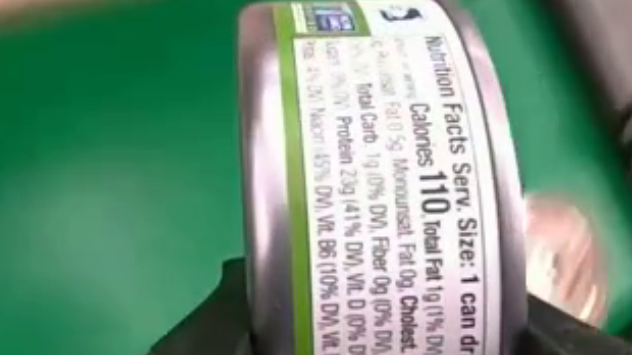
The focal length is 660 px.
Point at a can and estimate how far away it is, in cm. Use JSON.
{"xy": [384, 286], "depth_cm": 7.8}
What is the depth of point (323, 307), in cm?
7.8
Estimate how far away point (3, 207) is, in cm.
25.4
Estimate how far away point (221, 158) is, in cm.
30.7
